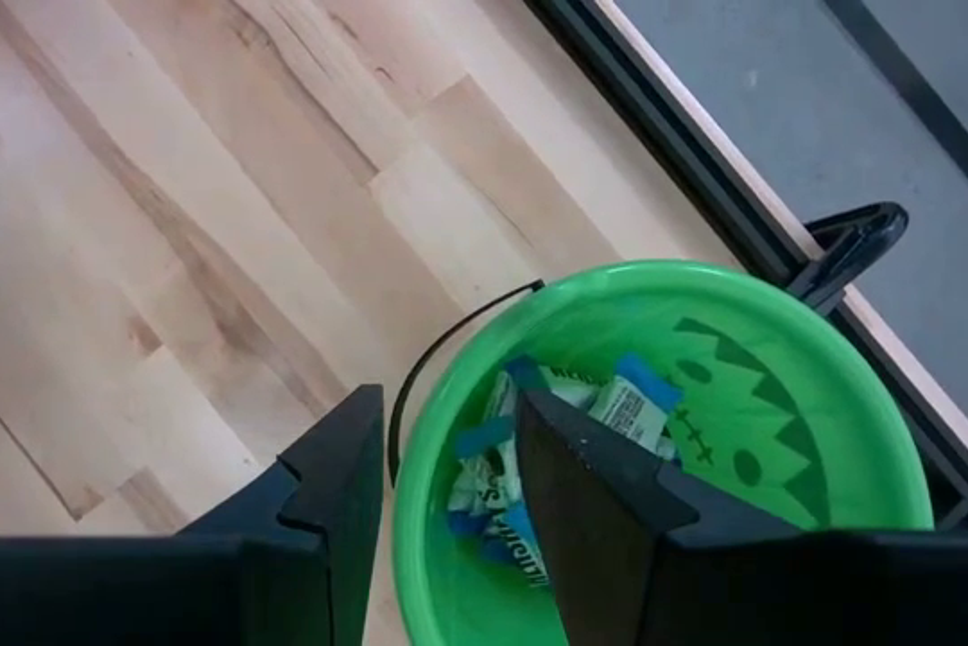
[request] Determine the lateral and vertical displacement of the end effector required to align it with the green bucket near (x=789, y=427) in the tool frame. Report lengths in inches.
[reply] Right 5.1 inches, down 2.3 inches
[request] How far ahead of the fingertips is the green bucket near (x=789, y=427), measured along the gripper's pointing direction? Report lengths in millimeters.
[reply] 92 millimeters
